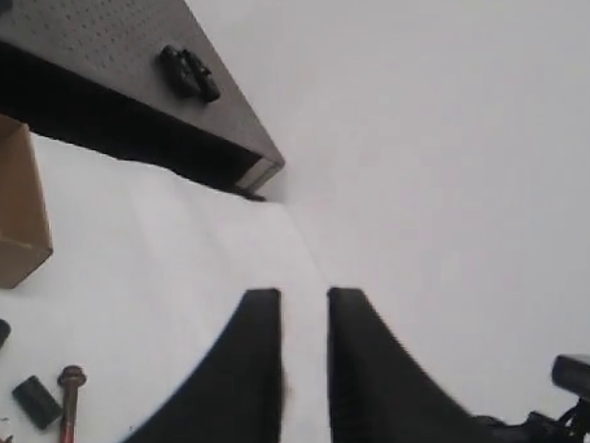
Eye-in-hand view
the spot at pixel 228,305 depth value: 72.3 cm
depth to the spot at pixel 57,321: 50.1 cm
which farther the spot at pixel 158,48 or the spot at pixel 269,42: the spot at pixel 269,42
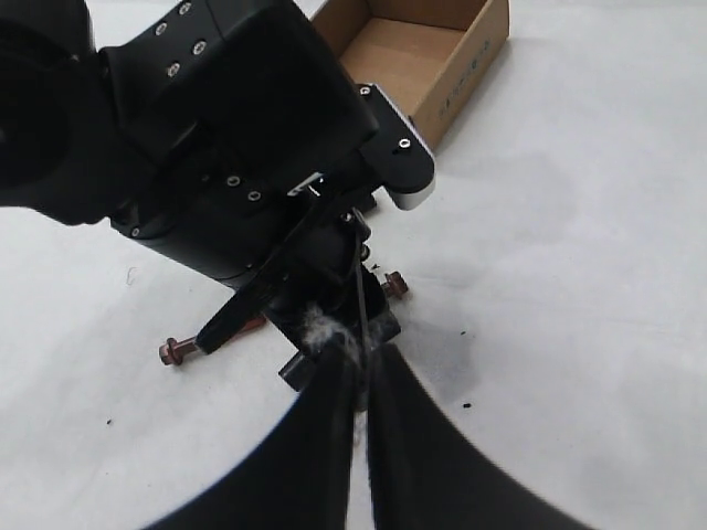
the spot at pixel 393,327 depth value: 35.2 cm
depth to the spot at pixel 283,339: 37.8 cm
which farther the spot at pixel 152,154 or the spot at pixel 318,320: the spot at pixel 318,320
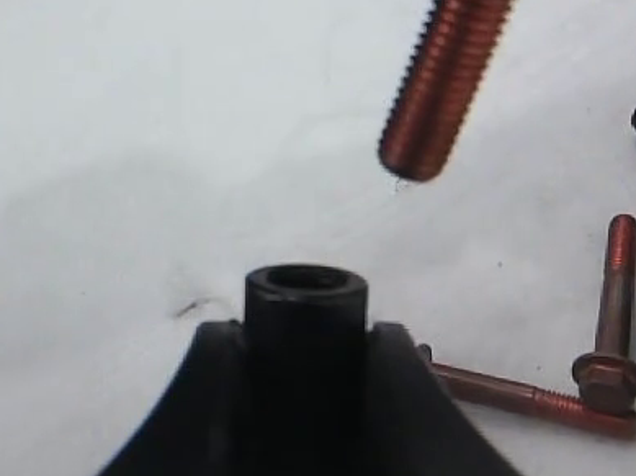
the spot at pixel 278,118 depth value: 38.3 cm
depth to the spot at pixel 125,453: 8.3 cm
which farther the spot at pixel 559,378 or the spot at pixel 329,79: the spot at pixel 329,79
